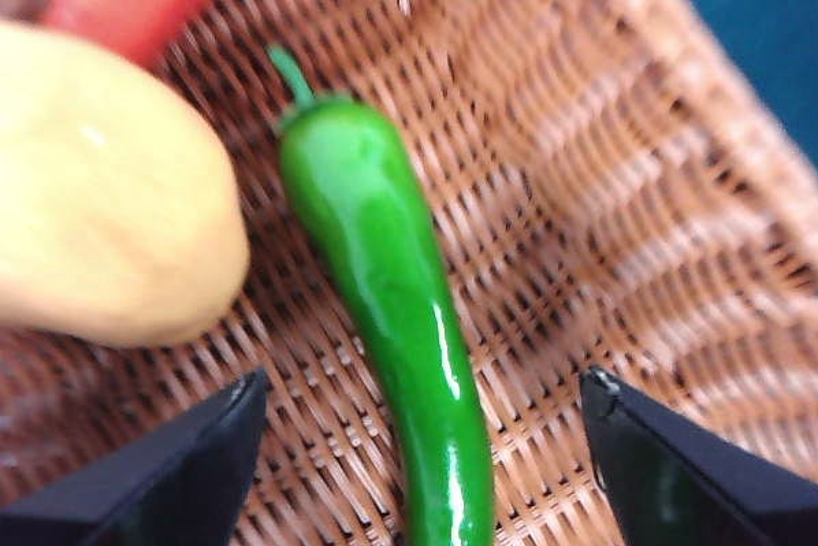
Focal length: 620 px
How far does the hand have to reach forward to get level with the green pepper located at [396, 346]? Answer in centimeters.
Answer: That'd be 2.0 cm.
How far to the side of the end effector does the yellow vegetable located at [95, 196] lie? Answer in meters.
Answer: Should be 0.066 m left.
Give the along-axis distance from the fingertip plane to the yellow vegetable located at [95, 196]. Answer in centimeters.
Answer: The yellow vegetable located at [95, 196]: 0.7 cm.
